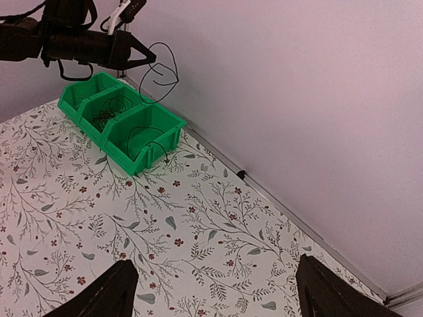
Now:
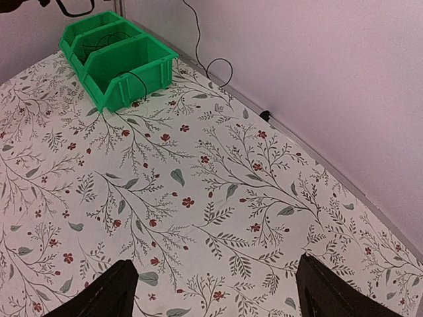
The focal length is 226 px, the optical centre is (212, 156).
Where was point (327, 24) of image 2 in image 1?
[294, 107]
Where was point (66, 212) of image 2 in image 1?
[79, 244]
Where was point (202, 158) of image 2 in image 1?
[190, 208]
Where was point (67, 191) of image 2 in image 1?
[80, 227]
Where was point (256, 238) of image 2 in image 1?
[230, 271]
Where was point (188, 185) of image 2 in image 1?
[178, 229]
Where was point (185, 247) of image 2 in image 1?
[176, 276]
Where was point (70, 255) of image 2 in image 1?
[83, 278]
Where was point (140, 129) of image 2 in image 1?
[141, 181]
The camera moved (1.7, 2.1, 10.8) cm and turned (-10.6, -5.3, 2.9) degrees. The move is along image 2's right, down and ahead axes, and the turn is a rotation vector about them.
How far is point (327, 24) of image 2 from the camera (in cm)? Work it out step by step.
Same point in image 1: (294, 107)
Lens distortion: too large to triangulate
Depth by eye: about 27.4 cm
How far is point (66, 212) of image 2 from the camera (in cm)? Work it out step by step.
Same point in image 1: (79, 244)
Lens distortion: too large to triangulate
Depth by eye: about 29.0 cm
